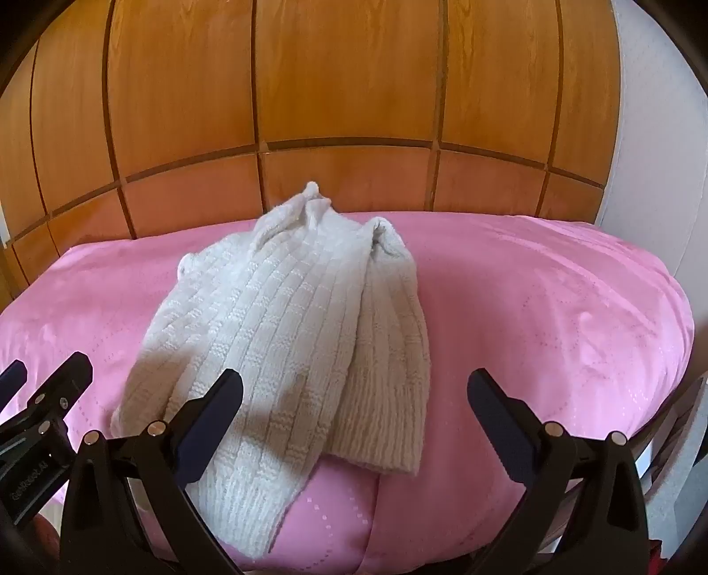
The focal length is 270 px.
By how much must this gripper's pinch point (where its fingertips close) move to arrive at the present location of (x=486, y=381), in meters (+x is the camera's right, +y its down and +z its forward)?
(0.050, -0.004, -0.037)

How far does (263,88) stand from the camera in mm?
416

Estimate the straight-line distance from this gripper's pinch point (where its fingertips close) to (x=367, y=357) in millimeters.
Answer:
93

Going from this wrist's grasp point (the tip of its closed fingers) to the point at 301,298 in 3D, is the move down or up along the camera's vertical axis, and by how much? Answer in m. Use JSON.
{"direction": "up", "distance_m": 0.034}

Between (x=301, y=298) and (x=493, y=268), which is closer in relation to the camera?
(x=301, y=298)

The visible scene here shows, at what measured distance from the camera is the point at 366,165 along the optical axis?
1.855 ft

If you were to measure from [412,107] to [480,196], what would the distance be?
301 mm

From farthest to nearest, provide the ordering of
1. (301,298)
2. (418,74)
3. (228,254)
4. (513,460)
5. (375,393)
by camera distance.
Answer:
1. (418,74)
2. (228,254)
3. (301,298)
4. (375,393)
5. (513,460)

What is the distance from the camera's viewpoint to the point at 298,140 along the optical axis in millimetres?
507

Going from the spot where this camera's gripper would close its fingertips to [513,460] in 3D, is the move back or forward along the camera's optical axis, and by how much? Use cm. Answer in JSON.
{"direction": "back", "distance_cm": 6.6}

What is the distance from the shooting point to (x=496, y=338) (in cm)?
27.7

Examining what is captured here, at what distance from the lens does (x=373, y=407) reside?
0.18 m

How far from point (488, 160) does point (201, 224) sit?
0.74 meters

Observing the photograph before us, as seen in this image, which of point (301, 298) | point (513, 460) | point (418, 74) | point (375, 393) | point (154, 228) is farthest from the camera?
point (154, 228)

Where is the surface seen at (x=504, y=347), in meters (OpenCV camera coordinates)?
(0.169, 0.057, 0.265)

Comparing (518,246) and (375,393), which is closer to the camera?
(375,393)

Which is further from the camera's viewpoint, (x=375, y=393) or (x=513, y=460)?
(x=375, y=393)

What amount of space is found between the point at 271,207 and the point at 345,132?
0.24 m

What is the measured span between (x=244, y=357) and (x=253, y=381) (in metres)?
0.03

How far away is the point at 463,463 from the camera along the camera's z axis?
0.17m

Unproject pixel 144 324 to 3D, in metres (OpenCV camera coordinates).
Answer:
(-0.264, 0.036, 0.270)

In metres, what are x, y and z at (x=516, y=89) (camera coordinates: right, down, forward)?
(0.423, -0.535, 0.449)

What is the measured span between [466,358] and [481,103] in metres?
0.60

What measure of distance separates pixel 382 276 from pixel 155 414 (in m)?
0.28

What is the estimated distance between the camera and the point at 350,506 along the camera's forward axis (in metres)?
0.15

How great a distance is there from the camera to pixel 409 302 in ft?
0.97

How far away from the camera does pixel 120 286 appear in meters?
0.34
